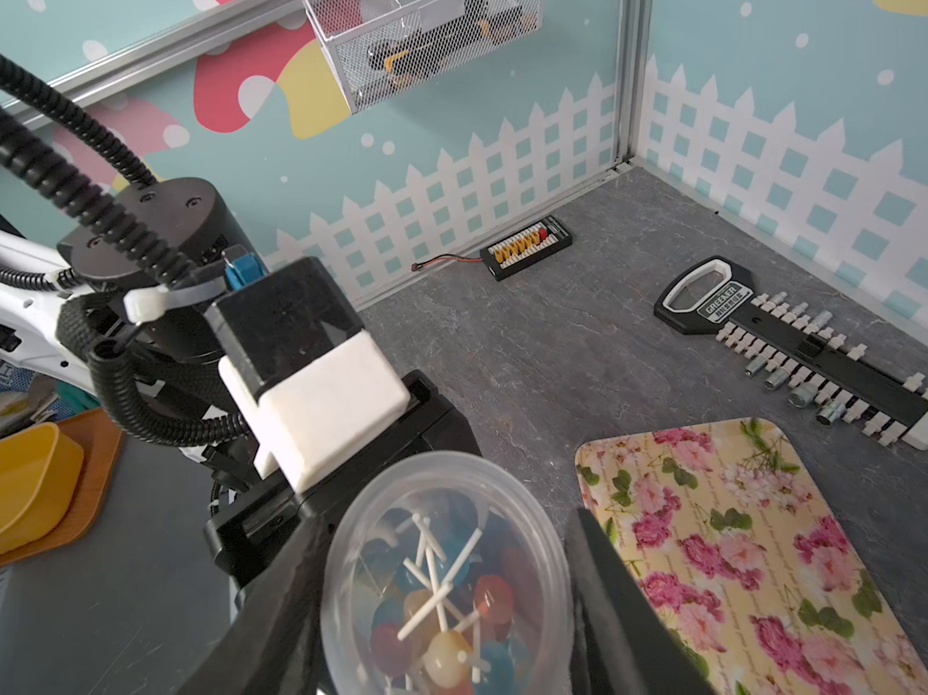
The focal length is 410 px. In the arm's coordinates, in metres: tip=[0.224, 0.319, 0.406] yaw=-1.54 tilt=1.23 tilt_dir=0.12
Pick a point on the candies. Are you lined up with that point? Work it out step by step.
Candies: pixel (492, 598)
Going straight down, the gripper lands at: (538, 684)
Error right in the image ≈ 0.012 m, ignoring height (the point only appears left of the landing spot because of the viewpoint)
Error up in the image ≈ -0.009 m, ignoring height (the point only appears above the landing spot because of the viewpoint)
Image right, in the arm's axes = (cos(yaw), sin(yaw)) = (cos(-1.54), sin(-1.54)) = (0.031, -1.000)
Image up, in the arm's axes = (-sin(yaw), cos(yaw)) = (1.000, 0.031)
Move = error right × image right + error up × image up = 0.012 × (0.031, -1.000) + (-0.009) × (1.000, 0.031) = (-0.009, -0.012) m
Goal = tip + move = (0.224, 0.319) + (-0.009, -0.012) = (0.215, 0.307) m
Distance to move = √((-0.009)² + (-0.012)²) = 0.015 m
Lined up (within 0.02 m)? 0.015 < 0.02, so yes
